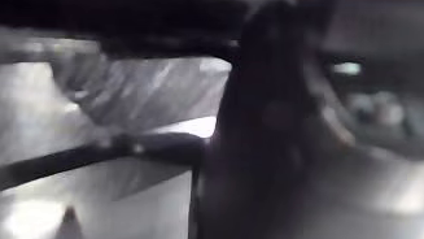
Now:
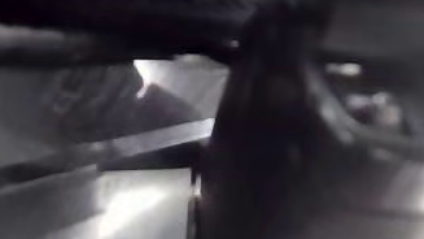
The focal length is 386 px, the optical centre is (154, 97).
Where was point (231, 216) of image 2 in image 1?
on the gripper
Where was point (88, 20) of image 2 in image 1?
on the gripper
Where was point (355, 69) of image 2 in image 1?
moved
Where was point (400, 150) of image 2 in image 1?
on the gripper
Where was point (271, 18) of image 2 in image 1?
on the gripper
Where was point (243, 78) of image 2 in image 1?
on the gripper
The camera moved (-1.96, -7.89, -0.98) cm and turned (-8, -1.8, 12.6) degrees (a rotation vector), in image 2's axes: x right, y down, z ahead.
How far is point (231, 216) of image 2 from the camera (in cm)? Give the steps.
In image 1: it moves with the camera, so can't triangulate
Estimated depth ~ 6.9 cm
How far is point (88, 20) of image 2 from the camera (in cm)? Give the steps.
In image 1: it moves with the camera, so can't triangulate
Estimated depth ~ 6.5 cm
